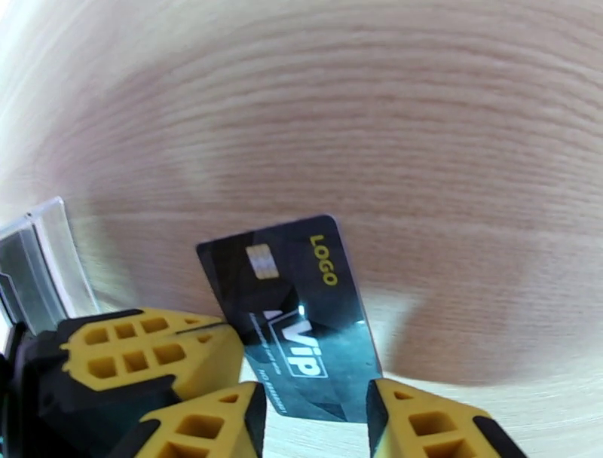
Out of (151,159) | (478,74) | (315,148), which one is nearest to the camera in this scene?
(478,74)

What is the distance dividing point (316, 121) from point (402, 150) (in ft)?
0.072

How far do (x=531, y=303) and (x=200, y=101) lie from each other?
4.38 inches

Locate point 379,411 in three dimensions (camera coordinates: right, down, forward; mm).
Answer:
(18, 48, 75)

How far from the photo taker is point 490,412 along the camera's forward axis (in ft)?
0.285

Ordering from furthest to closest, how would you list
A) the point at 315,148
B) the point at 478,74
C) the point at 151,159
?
the point at 151,159 > the point at 315,148 > the point at 478,74

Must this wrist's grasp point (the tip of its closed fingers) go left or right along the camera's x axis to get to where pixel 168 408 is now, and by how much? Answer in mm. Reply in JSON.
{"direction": "left", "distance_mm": 40}

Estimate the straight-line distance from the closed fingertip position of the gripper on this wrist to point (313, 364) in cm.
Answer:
1.6

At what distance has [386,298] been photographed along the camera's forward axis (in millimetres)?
86

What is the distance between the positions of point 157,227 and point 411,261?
0.091 metres

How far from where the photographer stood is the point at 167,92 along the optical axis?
0.087m

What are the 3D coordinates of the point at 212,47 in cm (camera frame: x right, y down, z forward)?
(-2.9, -5.5, 7.6)

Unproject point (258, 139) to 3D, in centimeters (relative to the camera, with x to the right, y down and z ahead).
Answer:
(-1.5, -2.6, 8.2)

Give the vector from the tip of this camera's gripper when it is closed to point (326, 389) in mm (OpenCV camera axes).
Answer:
(3, 8, 18)

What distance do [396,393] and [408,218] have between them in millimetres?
48

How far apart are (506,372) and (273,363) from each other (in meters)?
0.084

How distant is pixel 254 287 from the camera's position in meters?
0.102

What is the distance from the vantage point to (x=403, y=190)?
7.3 centimetres

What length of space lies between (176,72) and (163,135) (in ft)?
0.073

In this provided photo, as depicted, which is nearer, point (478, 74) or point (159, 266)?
point (478, 74)

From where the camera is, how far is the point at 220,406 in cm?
7.0

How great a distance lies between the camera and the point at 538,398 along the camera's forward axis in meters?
0.078

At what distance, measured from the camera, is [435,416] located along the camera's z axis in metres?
0.067

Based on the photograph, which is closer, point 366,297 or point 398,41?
point 398,41

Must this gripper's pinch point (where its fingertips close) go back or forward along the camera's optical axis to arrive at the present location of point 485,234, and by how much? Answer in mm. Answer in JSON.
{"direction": "back", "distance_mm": 21}

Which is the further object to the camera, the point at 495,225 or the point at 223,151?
the point at 223,151

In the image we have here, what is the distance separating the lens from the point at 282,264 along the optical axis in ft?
0.309
